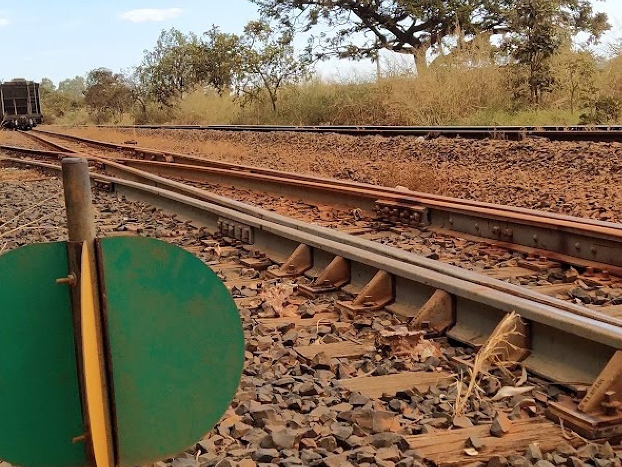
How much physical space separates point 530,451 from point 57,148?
1619cm

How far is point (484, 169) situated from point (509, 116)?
821 cm

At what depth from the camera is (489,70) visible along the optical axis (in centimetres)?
1925

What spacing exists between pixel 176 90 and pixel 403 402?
42.0 meters

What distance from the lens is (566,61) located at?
17.8 meters

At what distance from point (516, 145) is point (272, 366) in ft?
26.5

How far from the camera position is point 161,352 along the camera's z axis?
1.77 metres

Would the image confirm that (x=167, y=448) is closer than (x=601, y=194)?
Yes

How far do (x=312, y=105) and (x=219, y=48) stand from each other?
36.4 ft

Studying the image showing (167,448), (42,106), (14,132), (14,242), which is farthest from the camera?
(42,106)

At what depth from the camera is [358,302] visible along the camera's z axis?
4.30 metres

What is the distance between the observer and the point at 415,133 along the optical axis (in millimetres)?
15713

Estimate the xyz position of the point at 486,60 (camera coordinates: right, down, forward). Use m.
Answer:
(3.82, -3.75, 19.76)

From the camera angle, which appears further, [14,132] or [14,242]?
[14,132]

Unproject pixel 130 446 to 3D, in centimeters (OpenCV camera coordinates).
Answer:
(-35, 41, 177)

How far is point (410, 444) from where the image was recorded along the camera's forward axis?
8.52 feet

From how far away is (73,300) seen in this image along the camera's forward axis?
65.9 inches

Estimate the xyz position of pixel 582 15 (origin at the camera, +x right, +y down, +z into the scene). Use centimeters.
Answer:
(1041, -835, 3472)

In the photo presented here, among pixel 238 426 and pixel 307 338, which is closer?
pixel 238 426

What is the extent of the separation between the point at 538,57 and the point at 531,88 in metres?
0.64

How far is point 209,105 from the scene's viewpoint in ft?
119

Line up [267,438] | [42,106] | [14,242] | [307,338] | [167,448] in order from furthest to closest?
[42,106] → [14,242] → [307,338] → [267,438] → [167,448]

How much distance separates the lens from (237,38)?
118 feet
